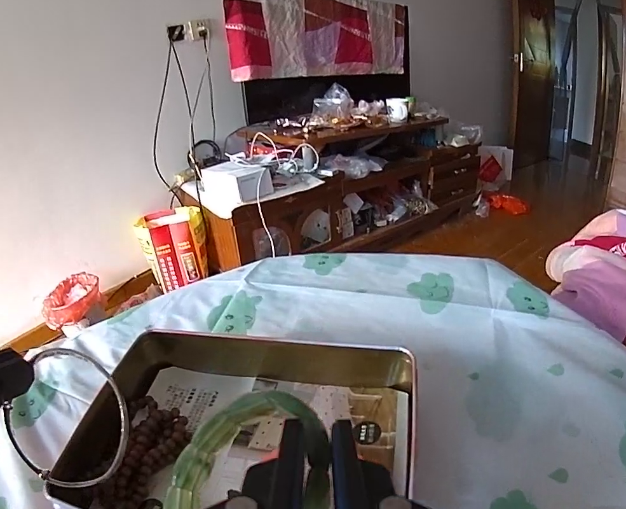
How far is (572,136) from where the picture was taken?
3909 mm

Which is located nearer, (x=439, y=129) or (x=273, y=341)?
(x=273, y=341)

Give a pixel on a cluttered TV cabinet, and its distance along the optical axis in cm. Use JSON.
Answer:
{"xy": [336, 186], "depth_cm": 139.8}

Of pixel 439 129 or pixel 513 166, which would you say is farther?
pixel 513 166

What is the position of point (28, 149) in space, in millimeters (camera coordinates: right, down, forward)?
(-994, -433, 1085)

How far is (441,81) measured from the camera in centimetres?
209.9

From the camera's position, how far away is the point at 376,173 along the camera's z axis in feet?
4.983

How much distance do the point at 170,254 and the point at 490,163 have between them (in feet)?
6.904

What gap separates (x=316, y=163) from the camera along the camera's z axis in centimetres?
130.2

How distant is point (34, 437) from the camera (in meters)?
0.217

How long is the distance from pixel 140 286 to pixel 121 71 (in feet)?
2.841

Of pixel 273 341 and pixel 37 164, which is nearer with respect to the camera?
pixel 273 341

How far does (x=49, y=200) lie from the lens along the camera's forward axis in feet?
3.913

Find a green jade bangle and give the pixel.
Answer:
(208,438)

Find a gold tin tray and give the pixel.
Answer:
[405, 382]

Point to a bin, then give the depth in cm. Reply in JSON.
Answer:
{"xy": [68, 294], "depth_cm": 121.2}

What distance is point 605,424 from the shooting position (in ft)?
0.646

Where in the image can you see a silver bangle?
(122, 409)

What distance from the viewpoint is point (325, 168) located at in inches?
54.84

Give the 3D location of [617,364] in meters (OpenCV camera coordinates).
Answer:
(0.253, 0.076, 0.240)

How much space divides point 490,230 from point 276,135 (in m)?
1.190

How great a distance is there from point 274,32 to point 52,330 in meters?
1.454
